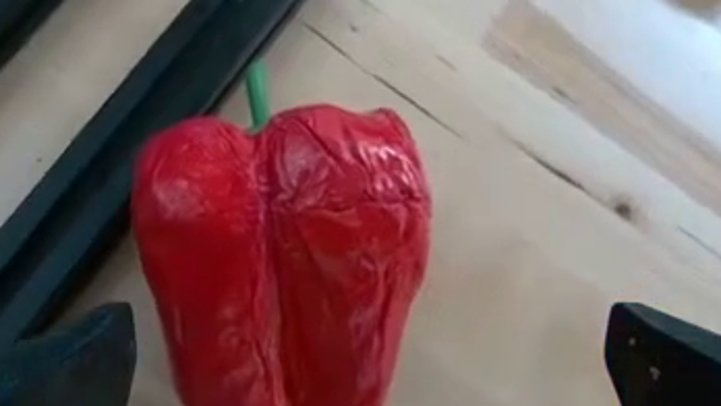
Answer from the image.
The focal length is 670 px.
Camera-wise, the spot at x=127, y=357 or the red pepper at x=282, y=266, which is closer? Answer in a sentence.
Of the two, the spot at x=127, y=357 and the red pepper at x=282, y=266, the one nearest the camera is the spot at x=127, y=357.

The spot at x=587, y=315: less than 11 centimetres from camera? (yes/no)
no

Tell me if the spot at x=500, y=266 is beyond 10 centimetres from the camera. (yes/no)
yes

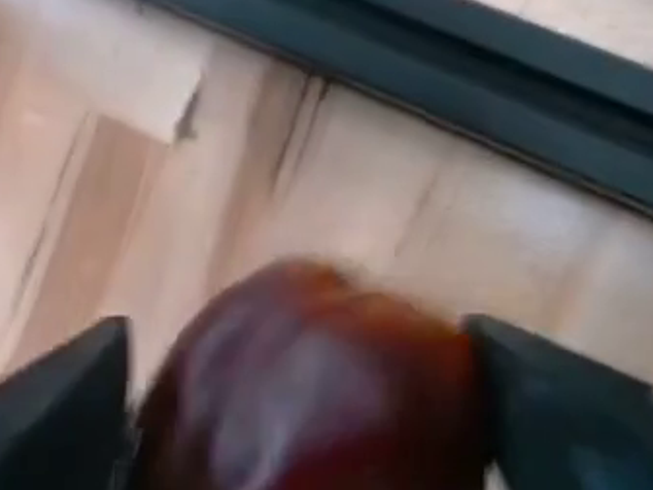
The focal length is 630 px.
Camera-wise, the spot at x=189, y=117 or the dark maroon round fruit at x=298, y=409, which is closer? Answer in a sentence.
Of the two, the spot at x=189, y=117 and the dark maroon round fruit at x=298, y=409, the one nearest the camera is the dark maroon round fruit at x=298, y=409.

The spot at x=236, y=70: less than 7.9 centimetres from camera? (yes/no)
no

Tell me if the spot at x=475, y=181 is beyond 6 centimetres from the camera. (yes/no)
yes

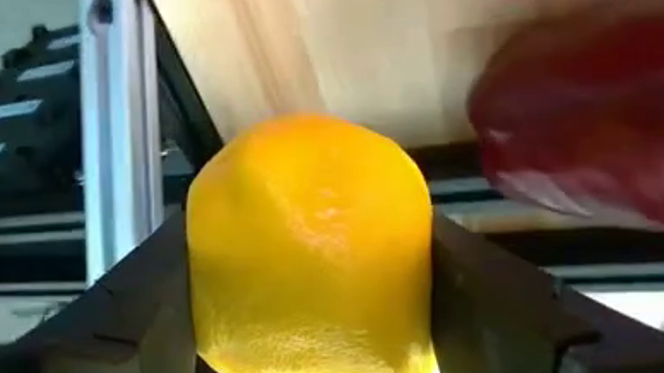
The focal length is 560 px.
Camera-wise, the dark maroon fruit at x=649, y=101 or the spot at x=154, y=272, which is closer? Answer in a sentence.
Of the two, the dark maroon fruit at x=649, y=101 and the spot at x=154, y=272, the one nearest the camera is the spot at x=154, y=272.

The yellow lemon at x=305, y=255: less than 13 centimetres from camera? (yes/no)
yes

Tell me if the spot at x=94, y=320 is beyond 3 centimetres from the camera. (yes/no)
yes

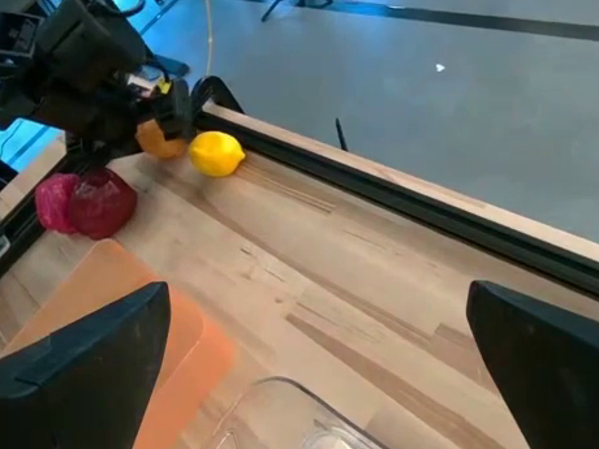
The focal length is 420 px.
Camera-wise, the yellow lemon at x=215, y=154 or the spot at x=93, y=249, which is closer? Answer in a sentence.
Of the two, the yellow lemon at x=215, y=154 and the spot at x=93, y=249, the one nearest the camera is the spot at x=93, y=249.

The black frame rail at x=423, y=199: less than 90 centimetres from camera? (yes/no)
yes

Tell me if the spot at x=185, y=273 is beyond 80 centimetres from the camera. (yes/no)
no

